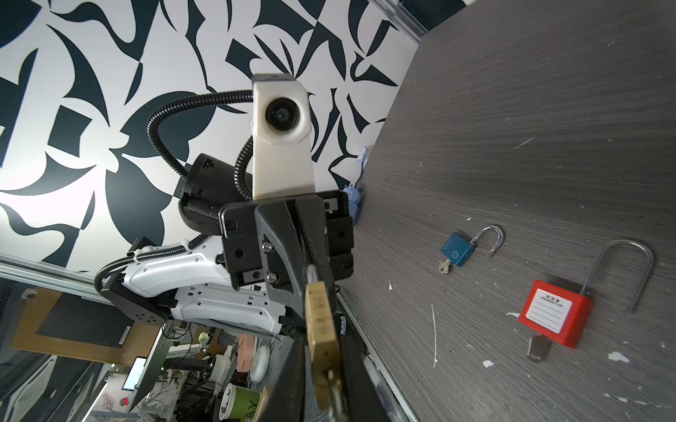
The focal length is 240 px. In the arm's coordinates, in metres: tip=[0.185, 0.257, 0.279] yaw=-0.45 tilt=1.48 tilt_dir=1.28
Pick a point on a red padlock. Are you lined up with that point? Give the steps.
Red padlock: pixel (556, 315)
Going straight down, the gripper lands: below the picture
Offset right in the picture ~ 0.024 m
Offset up in the picture ~ 0.075 m
Picture right, in the arm's axes = (cos(yaw), sin(yaw)) = (cos(-0.45), sin(-0.45)) = (0.900, -0.435)
Picture up, in the arm's axes = (-sin(yaw), cos(yaw)) = (0.435, 0.900)
Move = offset right * picture right + offset up * picture up = 0.024 * (0.900, -0.435) + 0.075 * (0.435, 0.900) = (0.054, 0.057) m
Goal = tip + move = (0.185, 0.257) + (0.054, 0.057) = (0.239, 0.314) m
Length of the move = sqrt(0.054**2 + 0.057**2) = 0.079 m
Lined up (within 0.02 m)? 0.079 >= 0.02, so no
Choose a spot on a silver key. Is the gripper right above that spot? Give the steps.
Silver key: pixel (334, 397)
Going straight down, the gripper lands: below the picture
Offset right in the picture ~ 0.012 m
Offset up in the picture ~ -0.019 m (measured in the arm's xy plane; from this camera angle, the point appears above the landing spot)
Picture right, in the arm's axes = (cos(yaw), sin(yaw)) = (cos(-0.45), sin(-0.45)) = (0.900, -0.435)
Picture up, in the arm's axes = (-sin(yaw), cos(yaw)) = (0.435, 0.900)
Move = offset right * picture right + offset up * picture up = 0.012 * (0.900, -0.435) + (-0.019) * (0.435, 0.900) = (0.003, -0.022) m
Goal = tip + move = (0.185, 0.257) + (0.003, -0.022) = (0.188, 0.235) m
Length of the move = sqrt(0.003**2 + (-0.022)**2) = 0.022 m
Lined up (within 0.02 m)? 0.022 >= 0.02, so no
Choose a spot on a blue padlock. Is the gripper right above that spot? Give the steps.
Blue padlock: pixel (459, 250)
Going straight down, the gripper lands: below the picture
Offset right in the picture ~ -0.022 m
Offset up in the picture ~ 0.192 m
Picture right, in the arm's axes = (cos(yaw), sin(yaw)) = (cos(-0.45), sin(-0.45)) = (0.900, -0.435)
Picture up, in the arm's axes = (-sin(yaw), cos(yaw)) = (0.435, 0.900)
Move = offset right * picture right + offset up * picture up = -0.022 * (0.900, -0.435) + 0.192 * (0.435, 0.900) = (0.064, 0.182) m
Goal = tip + move = (0.185, 0.257) + (0.064, 0.182) = (0.249, 0.439) m
Length of the move = sqrt(0.064**2 + 0.182**2) = 0.193 m
Lined up (within 0.02 m)? 0.193 >= 0.02, so no
